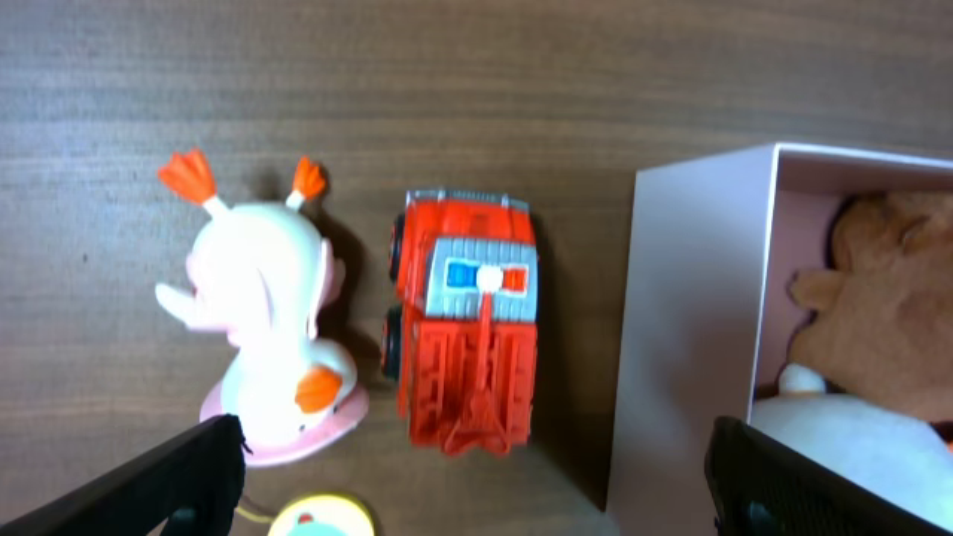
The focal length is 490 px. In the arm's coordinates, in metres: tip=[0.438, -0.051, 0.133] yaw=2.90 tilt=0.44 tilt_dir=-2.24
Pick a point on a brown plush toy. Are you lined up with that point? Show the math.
Brown plush toy: pixel (874, 343)
Going straight down, the gripper lands at: (432, 352)
Gap right in the image ≈ 0.219 m
Gap up in the image ≈ -0.009 m
Image right, in the arm's axes = (cos(yaw), sin(yaw)) = (cos(2.90), sin(2.90)) = (-0.971, 0.239)
Image up, in the arm's axes = (-sin(yaw), cos(yaw)) = (-0.239, -0.971)
Move = gap right × image right + gap up × image up = 0.219 × (-0.971, 0.239) + (-0.009) × (-0.239, -0.971) = (-0.210, 0.061) m
New position = tip + move = (0.438, -0.051) + (-0.210, 0.061) = (0.228, 0.010) m
Distance to move = √((-0.210)² + 0.061²) = 0.219 m
Lined up (within 0.02 m)? 0.219 ≥ 0.02, so no
